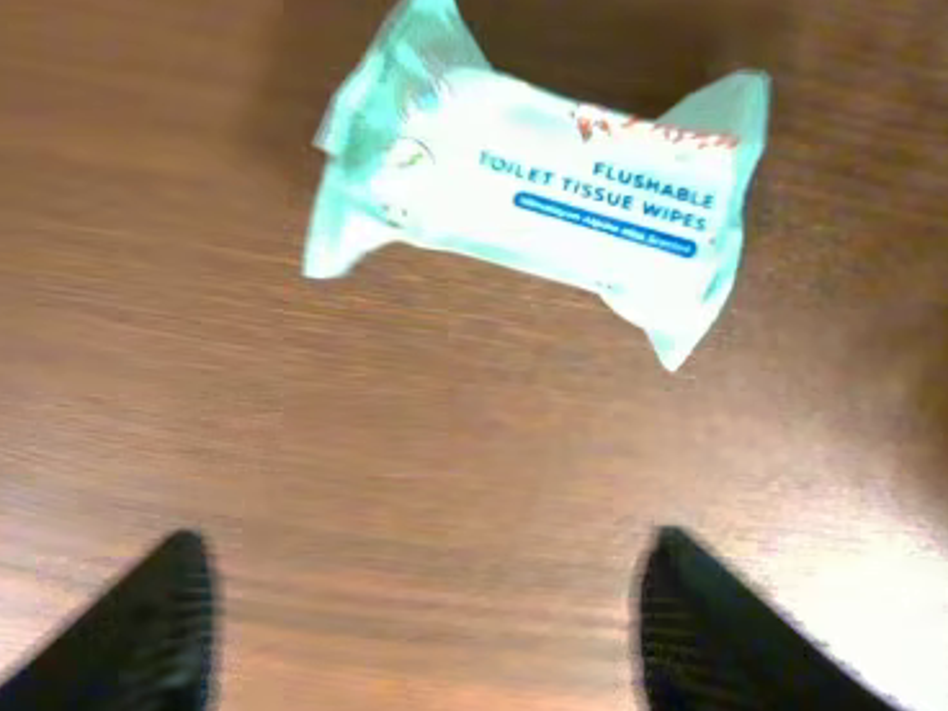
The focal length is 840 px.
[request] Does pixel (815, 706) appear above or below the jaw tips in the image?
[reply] In the image, pixel (815, 706) is below the jaw tips.
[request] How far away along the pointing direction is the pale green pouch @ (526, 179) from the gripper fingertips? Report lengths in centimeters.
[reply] The along-axis distance from the fingertips to the pale green pouch @ (526, 179) works out to 12.1 centimeters.
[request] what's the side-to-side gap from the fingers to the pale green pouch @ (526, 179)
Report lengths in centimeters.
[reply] The left/right displacement of the pale green pouch @ (526, 179) relative to the tool tip is 1.8 centimeters to the right.
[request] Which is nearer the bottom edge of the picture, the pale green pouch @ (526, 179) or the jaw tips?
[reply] The jaw tips are nearer the bottom of the picture than the pale green pouch @ (526, 179).
